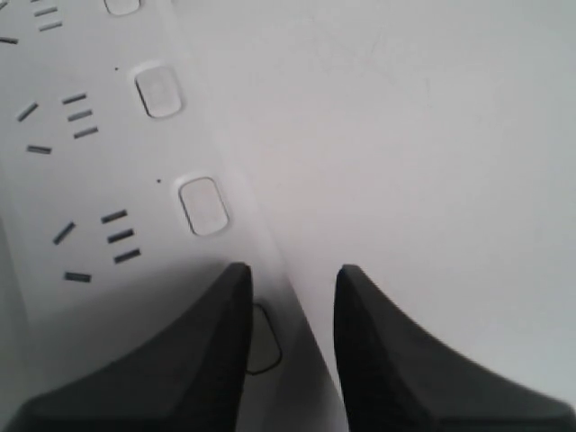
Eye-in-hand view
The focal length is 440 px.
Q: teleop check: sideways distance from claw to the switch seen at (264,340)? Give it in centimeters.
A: left: 0.8 centimeters
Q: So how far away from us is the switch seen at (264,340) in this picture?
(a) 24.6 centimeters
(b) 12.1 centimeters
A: b
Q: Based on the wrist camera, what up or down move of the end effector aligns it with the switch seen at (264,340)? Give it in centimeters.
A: down: 0.5 centimeters
